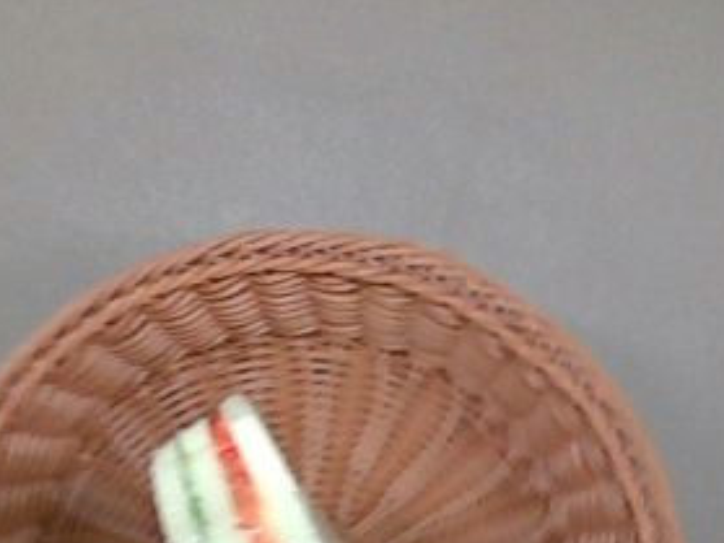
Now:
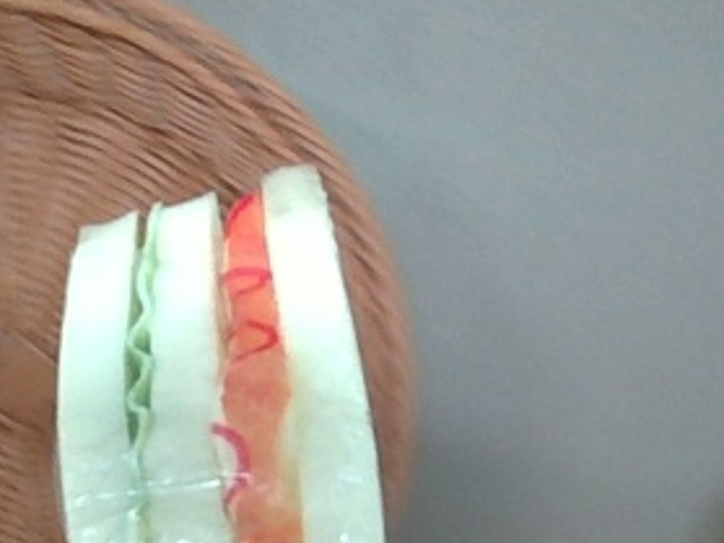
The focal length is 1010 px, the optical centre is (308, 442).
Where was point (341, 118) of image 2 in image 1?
[555, 315]
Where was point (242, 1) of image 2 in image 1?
[453, 224]
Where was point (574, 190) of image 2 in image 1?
out of view
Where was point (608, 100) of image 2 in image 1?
out of view
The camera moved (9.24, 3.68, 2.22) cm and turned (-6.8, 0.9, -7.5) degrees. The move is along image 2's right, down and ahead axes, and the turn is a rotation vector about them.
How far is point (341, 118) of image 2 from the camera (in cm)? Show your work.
Same point in image 1: (555, 315)
Lens distortion: small
Corrected for the turn = (555, 315) rotated by (6.8, -0.9, 7.5) degrees = (566, 225)
Shift in x = 566 − 341 = 225 px
Pixels from centre = 566 − 308 = 258 px
Depth = (focal length × move right − pixels from centre × move ahead) ÷ shift = (1010 × 9.24 − 258 × 2.22) ÷ 225 = (9332.4 − 572.76) ÷ 225 = 8759.64 ÷ 225 = 38.9 cm
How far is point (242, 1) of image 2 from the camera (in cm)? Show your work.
Same point in image 1: (453, 224)
Lens distortion: small
Corrected for the turn = (453, 224) rotated by (6.8, -0.9, 7.5) degrees = (477, 116)
Shift in x = 477 − 242 = 235 px
Pixels from centre = 477 − 308 = 169 px
Depth = (focal length × move right − pixels from centre × move ahead) ÷ shift = (1010 × 9.24 − 169 × 2.22) ÷ 235 = (9332.4 − 375.18) ÷ 235 = 8957.22 ÷ 235 = 38.1 cm
